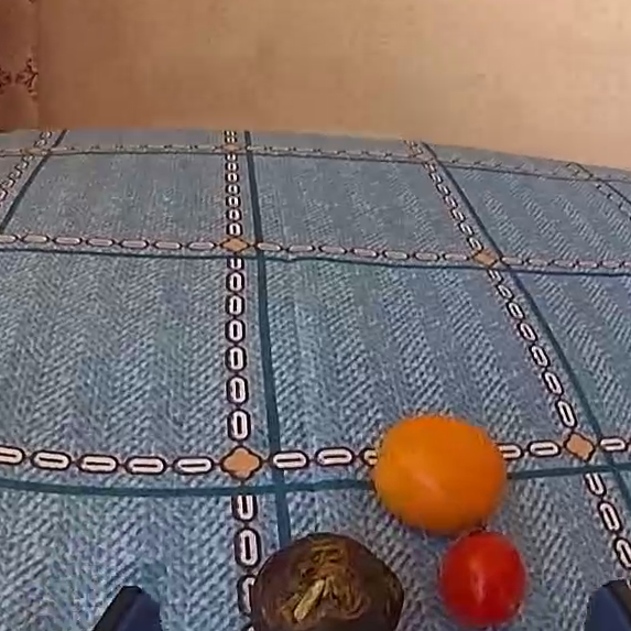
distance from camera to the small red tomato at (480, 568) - 18.4 centimetres.
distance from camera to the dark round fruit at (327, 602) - 16.6 centimetres.
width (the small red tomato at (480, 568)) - 2.5 centimetres.
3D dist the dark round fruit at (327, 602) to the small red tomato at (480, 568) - 4.5 centimetres.
